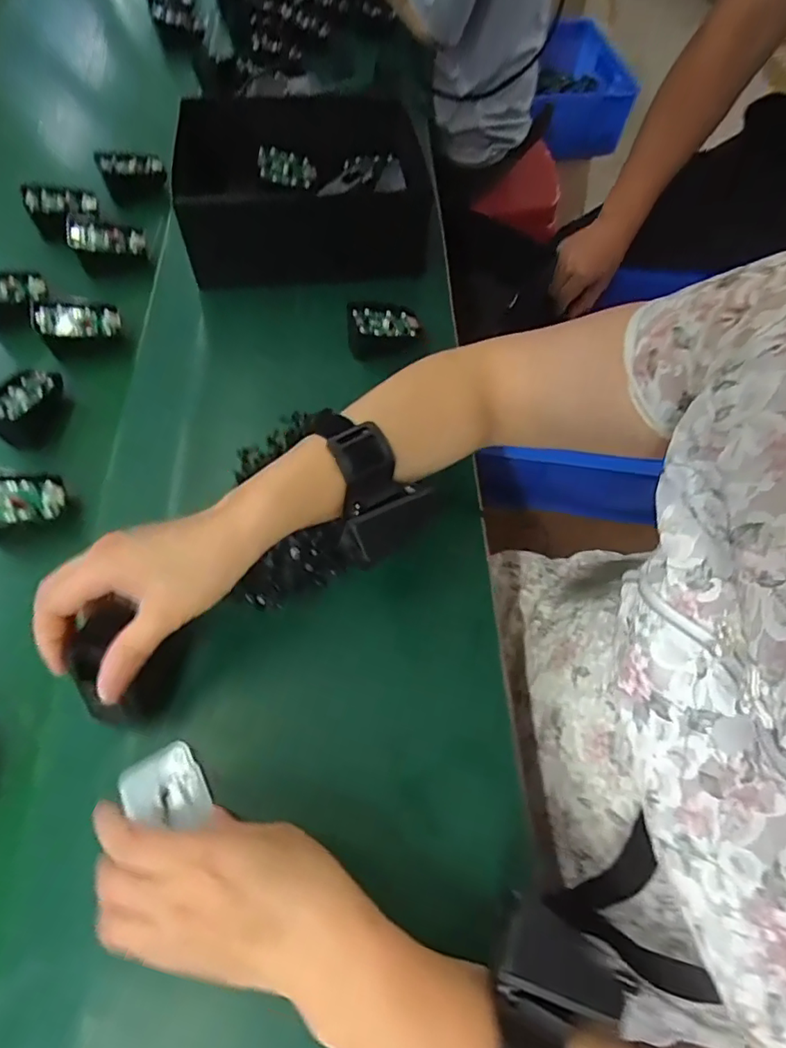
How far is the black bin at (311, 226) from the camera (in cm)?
54.6
